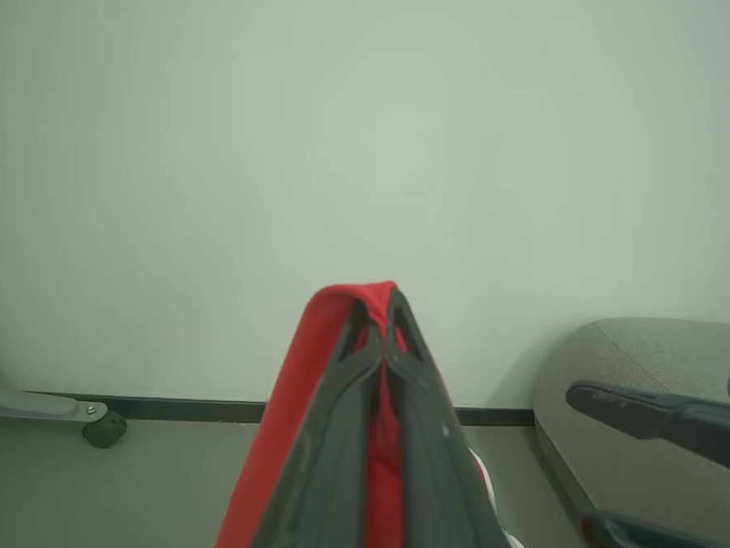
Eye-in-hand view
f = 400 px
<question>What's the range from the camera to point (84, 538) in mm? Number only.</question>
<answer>539</answer>
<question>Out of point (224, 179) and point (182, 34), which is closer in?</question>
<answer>point (182, 34)</answer>
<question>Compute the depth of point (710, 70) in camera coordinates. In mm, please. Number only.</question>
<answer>600</answer>
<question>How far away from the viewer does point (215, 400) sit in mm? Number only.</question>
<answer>751</answer>
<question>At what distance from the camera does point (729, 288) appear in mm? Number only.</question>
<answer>789</answer>
